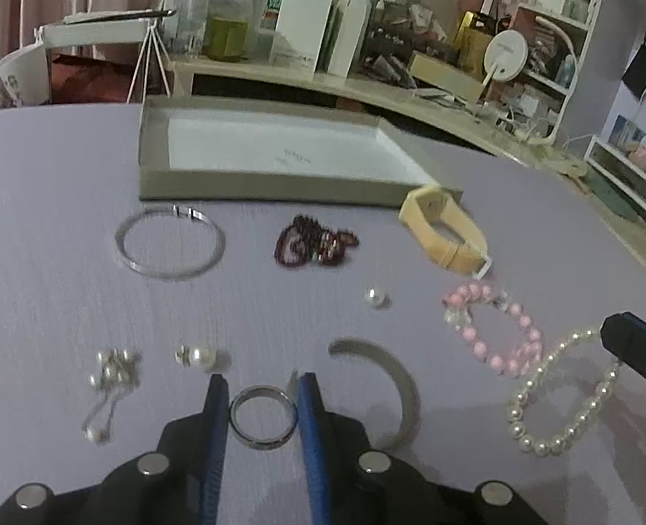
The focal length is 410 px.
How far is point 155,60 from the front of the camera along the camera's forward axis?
2.089 feet

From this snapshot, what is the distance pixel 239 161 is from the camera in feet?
1.185

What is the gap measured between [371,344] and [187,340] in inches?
3.95

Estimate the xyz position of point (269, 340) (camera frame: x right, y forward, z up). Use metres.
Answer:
(-0.027, 0.207, -0.041)

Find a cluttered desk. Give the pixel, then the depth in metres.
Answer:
[398,83], 0.990 metres

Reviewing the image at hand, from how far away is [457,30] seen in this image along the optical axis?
114.6 cm

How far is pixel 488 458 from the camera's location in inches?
7.16

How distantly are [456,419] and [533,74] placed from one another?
109.6cm

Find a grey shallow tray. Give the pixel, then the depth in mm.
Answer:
(266, 181), 301 mm

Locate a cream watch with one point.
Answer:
[446, 236]

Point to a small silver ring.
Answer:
(264, 417)

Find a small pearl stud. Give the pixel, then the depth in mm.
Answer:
(375,294), 248 mm

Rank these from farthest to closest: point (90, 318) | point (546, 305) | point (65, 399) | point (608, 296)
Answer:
point (608, 296)
point (546, 305)
point (90, 318)
point (65, 399)

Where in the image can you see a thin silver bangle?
(170,244)

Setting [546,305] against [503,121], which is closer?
[546,305]

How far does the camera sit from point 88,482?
122 millimetres

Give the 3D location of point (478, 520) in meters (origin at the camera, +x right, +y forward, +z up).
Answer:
(0.031, 0.060, -0.046)

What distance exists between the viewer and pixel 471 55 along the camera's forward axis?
1.091 metres

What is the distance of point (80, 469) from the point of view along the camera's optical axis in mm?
124

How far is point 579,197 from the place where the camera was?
722 millimetres

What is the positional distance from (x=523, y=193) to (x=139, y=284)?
0.526m

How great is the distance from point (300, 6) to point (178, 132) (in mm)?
577

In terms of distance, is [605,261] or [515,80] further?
[515,80]
